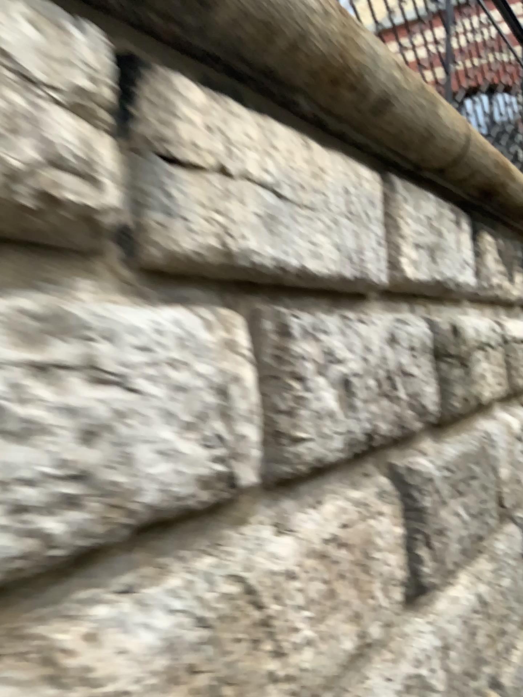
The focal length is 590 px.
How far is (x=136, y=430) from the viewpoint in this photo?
846 mm

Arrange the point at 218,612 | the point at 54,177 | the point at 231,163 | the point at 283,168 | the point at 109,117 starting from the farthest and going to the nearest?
1. the point at 283,168
2. the point at 231,163
3. the point at 218,612
4. the point at 109,117
5. the point at 54,177

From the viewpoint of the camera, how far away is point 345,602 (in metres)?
1.25

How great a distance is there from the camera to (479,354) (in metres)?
2.20

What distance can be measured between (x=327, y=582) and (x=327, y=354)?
1.55ft

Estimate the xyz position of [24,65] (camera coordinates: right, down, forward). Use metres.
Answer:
(-0.29, -0.34, 0.73)

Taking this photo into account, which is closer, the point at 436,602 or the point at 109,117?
the point at 109,117

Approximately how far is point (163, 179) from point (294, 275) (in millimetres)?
405

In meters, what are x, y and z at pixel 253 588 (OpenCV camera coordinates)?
(-0.01, 0.43, 1.02)

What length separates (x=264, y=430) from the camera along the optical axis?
1.14 meters

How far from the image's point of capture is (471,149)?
201 centimetres

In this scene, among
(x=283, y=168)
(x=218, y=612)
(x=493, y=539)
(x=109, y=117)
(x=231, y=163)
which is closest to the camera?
(x=109, y=117)

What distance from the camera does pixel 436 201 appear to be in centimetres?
206

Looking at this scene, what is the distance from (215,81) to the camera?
1196 mm

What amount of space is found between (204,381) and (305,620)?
51 cm

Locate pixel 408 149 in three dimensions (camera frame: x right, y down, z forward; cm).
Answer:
(45, -59, 179)

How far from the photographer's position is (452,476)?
1964 millimetres

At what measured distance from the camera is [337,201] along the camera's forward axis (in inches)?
55.2

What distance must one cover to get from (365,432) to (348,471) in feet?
0.35

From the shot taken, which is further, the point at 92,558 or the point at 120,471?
the point at 92,558

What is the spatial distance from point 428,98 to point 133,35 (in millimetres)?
909

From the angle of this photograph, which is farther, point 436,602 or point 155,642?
point 436,602

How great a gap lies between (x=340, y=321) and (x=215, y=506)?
0.56m
